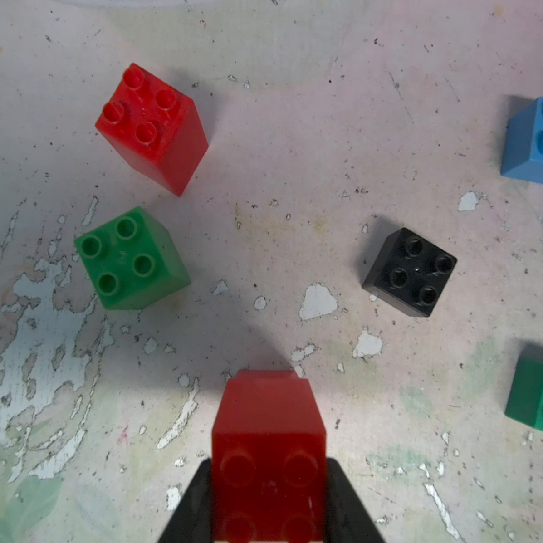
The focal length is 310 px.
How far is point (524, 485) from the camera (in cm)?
16.7
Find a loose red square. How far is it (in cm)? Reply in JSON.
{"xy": [152, 126], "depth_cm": 12.8}
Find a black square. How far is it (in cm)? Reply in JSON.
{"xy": [410, 272], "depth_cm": 14.9}
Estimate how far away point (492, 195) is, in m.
0.17
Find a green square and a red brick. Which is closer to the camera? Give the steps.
Green square: at (130, 257), depth ≈ 12.9 cm
Red brick: at (270, 447), depth ≈ 8.4 cm
Depths: 8.4 < 12.9
Closer to the camera: red brick
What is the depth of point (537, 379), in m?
0.15
